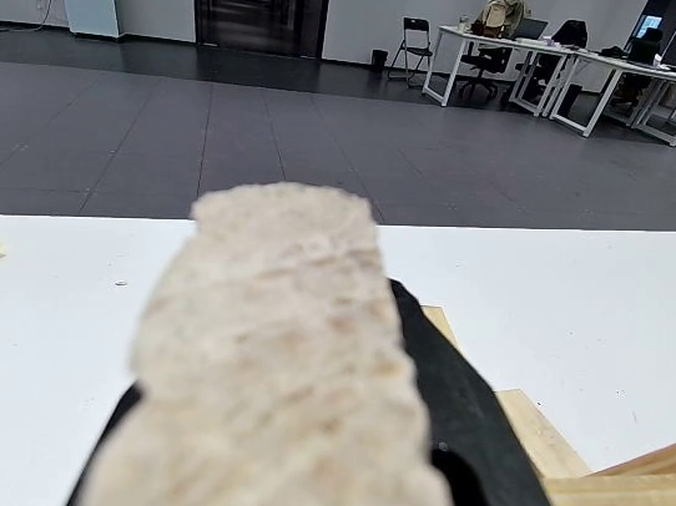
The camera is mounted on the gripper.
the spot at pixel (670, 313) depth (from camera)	404 mm
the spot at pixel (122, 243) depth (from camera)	352 mm
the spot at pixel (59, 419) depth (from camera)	221 mm
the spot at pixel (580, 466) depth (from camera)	236 mm
